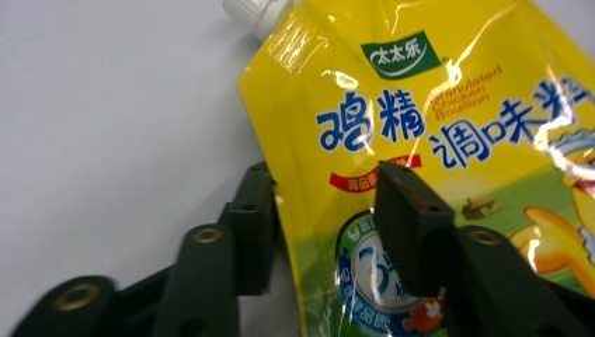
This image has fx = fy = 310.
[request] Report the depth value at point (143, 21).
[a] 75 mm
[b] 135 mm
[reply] b
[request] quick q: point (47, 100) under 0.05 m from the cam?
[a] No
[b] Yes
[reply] a
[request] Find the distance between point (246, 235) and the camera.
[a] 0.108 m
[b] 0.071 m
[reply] b
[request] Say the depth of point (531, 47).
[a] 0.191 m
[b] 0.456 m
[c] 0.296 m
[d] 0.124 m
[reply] d
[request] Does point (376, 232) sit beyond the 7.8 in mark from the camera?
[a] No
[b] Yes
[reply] a
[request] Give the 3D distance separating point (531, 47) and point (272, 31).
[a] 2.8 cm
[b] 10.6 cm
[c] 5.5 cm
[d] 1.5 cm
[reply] b
